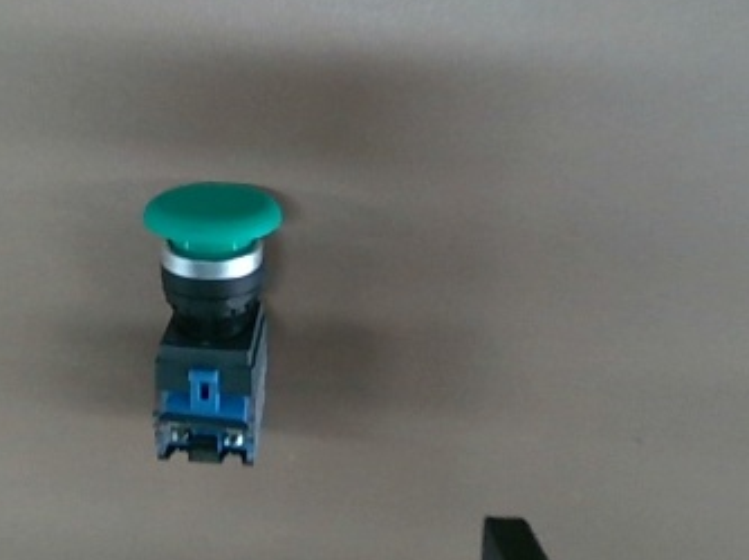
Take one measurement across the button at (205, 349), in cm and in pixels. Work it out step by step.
Physical span ≈ 8.2 cm
Edge pixels: (198, 459), (216, 184)
Span in pixels = √((216 − 198)² + (459 − 184)²) = 276 px
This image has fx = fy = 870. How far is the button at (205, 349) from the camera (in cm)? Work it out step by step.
Distance from the camera = focal length × physical span ÷ span in pixels = 870 × 8.2 ÷ 276 = 25.8 cm
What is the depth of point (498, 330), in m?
0.276
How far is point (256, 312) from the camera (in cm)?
26.3
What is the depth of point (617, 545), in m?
0.294
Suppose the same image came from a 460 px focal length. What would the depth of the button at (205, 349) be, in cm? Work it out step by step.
Distance from the camera = focal length × physical span ÷ span in pixels = 460 × 8.2 ÷ 276 = 13.7 cm
